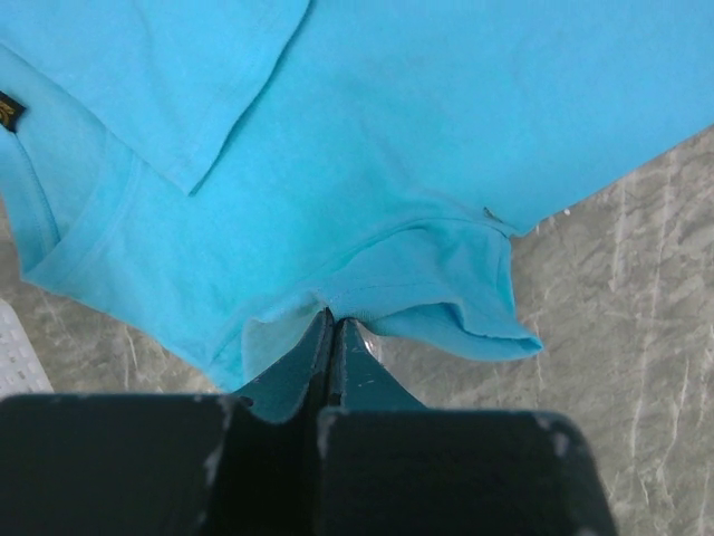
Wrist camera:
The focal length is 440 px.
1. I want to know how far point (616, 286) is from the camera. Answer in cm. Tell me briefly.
Measured from the camera, point (616, 286) is 27.9 cm away.
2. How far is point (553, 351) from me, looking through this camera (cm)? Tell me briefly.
By my estimate, point (553, 351) is 28.2 cm from the camera.
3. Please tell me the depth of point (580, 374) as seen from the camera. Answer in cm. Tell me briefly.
Point (580, 374) lies at roughly 28.5 cm from the camera.
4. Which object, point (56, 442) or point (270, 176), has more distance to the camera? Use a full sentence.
Between point (56, 442) and point (270, 176), the one lying at greater depth is point (270, 176).
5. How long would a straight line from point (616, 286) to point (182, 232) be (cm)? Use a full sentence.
A straight line from point (616, 286) to point (182, 232) would be 27.4 cm long.
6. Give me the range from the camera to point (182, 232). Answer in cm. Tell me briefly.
The distance between the lens and point (182, 232) is 26.2 cm.
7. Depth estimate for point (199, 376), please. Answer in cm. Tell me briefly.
Point (199, 376) sits 27.5 cm from the camera.
